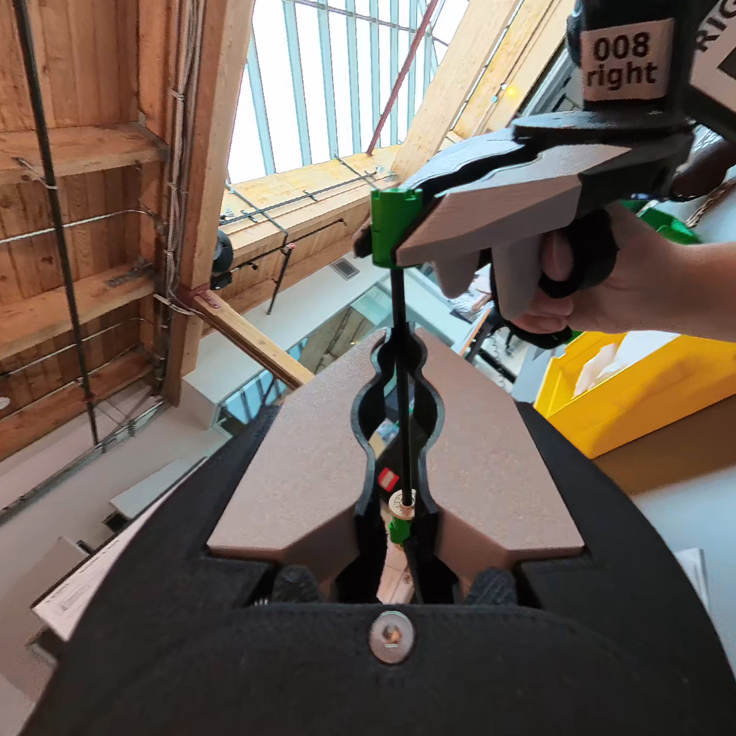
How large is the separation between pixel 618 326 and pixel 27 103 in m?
3.131

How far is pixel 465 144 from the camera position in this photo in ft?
0.578

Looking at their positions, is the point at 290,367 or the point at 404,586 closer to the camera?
the point at 404,586

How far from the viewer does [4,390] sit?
349.5 centimetres

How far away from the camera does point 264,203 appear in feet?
16.082

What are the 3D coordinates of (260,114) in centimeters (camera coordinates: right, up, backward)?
(-129.7, 315.5, -496.8)

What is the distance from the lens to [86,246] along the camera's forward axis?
10.294 feet

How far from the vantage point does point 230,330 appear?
3.622m

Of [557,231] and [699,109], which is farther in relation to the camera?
[699,109]

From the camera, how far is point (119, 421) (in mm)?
4599

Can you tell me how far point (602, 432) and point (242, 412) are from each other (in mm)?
4720

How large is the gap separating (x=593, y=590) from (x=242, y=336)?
12.219ft

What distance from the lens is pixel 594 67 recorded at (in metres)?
0.173

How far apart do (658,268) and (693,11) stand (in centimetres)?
10.1

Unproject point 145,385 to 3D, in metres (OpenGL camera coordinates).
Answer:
(-2.626, -0.206, -4.962)

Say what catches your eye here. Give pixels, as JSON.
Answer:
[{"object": "thin black axle", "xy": [403, 403]}]

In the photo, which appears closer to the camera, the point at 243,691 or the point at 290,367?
the point at 243,691

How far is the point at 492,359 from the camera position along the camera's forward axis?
3.513 metres
